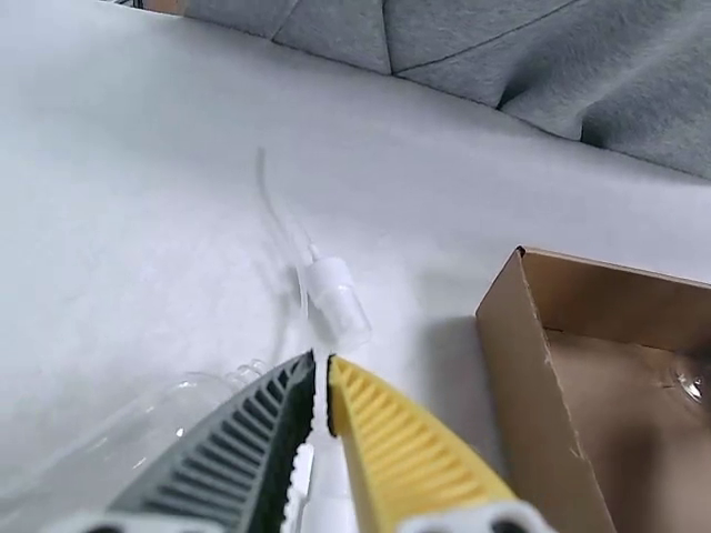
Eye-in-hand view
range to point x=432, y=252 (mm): 307
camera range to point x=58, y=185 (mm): 279
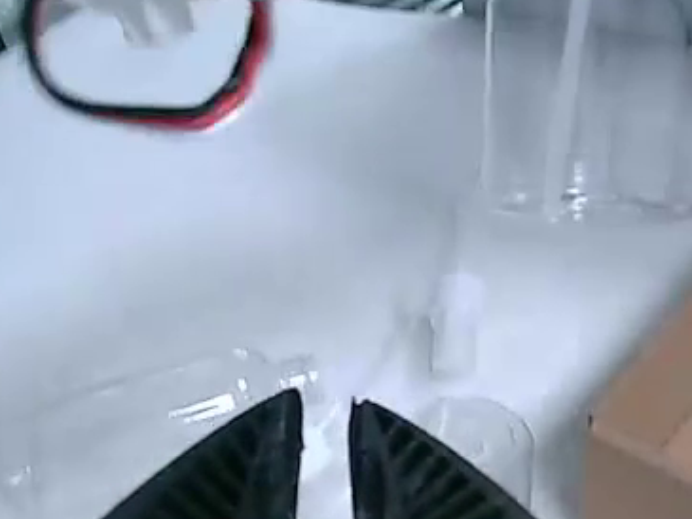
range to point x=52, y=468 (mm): 337
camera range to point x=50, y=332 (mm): 415
